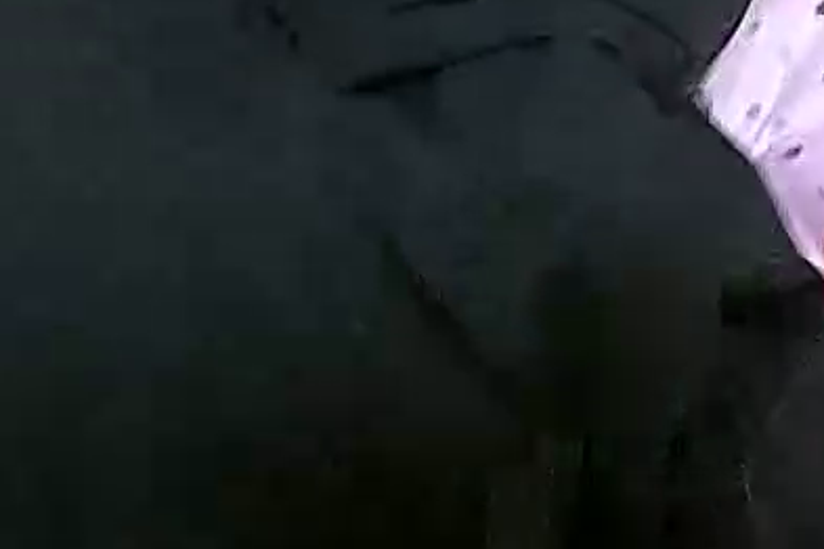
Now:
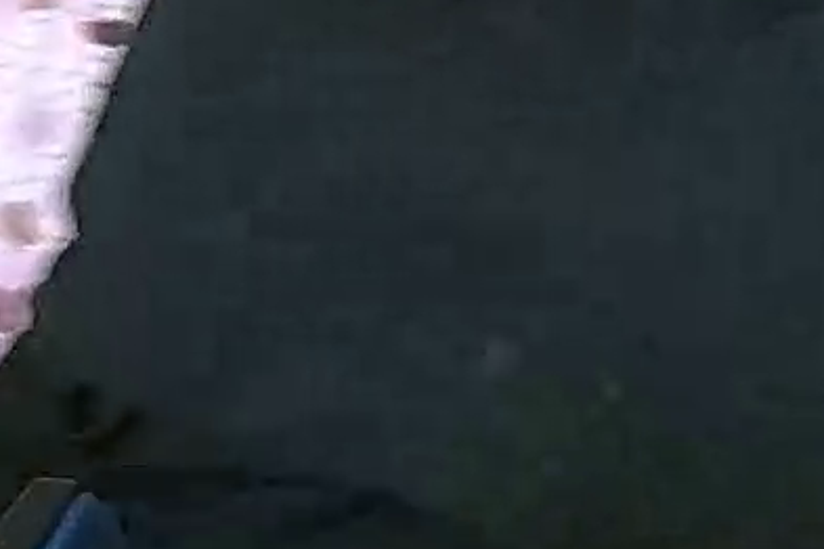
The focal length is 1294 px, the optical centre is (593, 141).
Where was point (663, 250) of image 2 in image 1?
out of view
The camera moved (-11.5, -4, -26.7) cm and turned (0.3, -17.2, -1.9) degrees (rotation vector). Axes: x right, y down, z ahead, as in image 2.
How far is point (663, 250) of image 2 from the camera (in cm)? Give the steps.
Same point in image 1: out of view, so can't triangulate
Depth ≈ 44.6 cm
